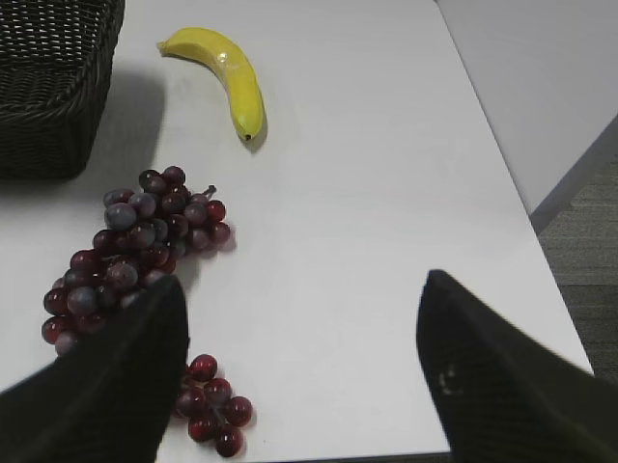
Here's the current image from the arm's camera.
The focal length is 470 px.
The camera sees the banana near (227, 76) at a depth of 18.9 inches.
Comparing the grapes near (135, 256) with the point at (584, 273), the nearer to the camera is the grapes near (135, 256).
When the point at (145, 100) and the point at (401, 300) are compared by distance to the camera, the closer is the point at (401, 300).
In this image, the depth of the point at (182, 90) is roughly 19.6 inches.
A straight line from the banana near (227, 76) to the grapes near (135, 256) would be 9.2 inches long.
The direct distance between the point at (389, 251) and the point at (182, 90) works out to 10.8 inches.
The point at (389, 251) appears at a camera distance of 16.0 inches.
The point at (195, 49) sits 20.1 inches from the camera.
